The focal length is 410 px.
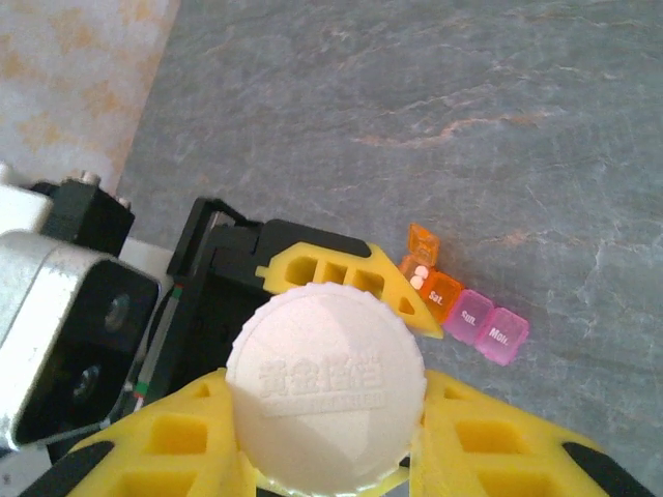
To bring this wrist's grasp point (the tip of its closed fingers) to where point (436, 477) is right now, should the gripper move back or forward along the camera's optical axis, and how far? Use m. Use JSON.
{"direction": "back", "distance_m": 0.038}

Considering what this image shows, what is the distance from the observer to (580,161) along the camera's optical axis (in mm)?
314

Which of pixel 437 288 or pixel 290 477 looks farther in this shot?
pixel 437 288

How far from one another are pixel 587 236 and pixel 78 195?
329mm

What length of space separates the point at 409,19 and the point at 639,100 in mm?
214

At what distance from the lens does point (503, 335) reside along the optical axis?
0.311m

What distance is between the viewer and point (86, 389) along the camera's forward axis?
10.0 cm

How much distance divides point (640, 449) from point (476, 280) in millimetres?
161

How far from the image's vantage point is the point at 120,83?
0.611 meters

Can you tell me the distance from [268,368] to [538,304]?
299 mm

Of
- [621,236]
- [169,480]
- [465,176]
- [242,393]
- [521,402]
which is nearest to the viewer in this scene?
[169,480]

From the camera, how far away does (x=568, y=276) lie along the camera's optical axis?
0.312 meters

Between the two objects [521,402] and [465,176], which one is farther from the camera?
[465,176]

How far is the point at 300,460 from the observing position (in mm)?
76

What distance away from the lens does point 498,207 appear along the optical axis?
1.119 feet

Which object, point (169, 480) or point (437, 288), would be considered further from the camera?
point (437, 288)

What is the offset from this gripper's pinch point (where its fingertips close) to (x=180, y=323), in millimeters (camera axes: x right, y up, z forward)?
(-55, 8, 48)

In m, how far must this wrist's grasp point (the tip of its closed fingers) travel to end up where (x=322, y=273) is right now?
0.054

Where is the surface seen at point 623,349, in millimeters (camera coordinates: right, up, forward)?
(209, -76, 291)

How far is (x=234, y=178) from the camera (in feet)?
1.622

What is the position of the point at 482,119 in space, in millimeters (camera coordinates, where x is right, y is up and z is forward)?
(128, 110, 353)

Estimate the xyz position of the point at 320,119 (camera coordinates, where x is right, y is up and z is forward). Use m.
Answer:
(-0.016, 0.136, 0.438)

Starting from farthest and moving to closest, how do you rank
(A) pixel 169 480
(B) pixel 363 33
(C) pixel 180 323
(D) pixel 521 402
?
(B) pixel 363 33 > (D) pixel 521 402 > (C) pixel 180 323 > (A) pixel 169 480

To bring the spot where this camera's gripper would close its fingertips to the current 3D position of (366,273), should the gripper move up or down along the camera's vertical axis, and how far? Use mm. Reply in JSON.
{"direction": "up", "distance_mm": 25}

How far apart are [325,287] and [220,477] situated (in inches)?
1.54

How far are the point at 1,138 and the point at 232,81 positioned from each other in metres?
0.317

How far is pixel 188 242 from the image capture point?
15.5 cm
